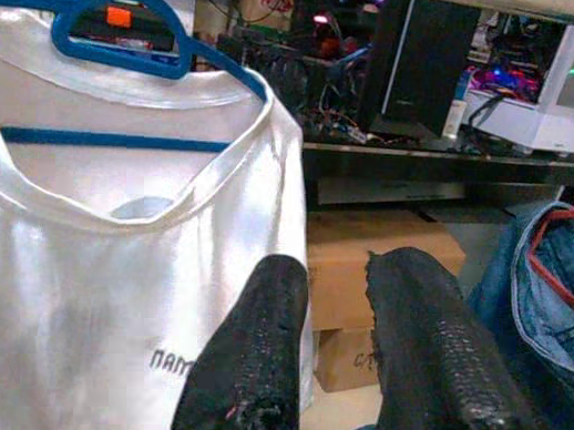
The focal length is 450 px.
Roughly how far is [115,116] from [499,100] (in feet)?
3.380

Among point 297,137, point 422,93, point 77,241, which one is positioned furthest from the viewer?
point 422,93

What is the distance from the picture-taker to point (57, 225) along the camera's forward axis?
261 mm

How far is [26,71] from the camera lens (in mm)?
274

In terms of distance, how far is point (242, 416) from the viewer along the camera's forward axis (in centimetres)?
5.8

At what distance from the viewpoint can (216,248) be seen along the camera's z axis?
33.8 cm

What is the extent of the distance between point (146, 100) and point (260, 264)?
24.2 centimetres

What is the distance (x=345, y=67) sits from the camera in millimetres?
919

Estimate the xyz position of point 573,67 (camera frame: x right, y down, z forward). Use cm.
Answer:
(62.3, -32.2, 95.2)

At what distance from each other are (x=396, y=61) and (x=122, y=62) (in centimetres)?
66.5

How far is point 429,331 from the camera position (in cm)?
6.8

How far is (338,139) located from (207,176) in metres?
0.576

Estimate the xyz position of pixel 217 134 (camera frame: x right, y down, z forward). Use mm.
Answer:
(-52, -61, 343)

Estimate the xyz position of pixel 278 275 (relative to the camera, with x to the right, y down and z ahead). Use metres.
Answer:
(-0.002, 0.012, 0.086)

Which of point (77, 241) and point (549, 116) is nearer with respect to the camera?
point (77, 241)

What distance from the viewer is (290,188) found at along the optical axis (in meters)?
0.362

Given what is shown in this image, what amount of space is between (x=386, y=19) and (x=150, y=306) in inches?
28.31

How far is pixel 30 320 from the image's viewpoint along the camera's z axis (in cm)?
27.3

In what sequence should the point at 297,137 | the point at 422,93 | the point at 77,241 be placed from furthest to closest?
the point at 422,93
the point at 297,137
the point at 77,241

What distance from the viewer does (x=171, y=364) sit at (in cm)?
33.7

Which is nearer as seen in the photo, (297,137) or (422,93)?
(297,137)

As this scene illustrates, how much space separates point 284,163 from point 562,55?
89.7cm

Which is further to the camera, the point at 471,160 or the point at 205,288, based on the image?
the point at 471,160
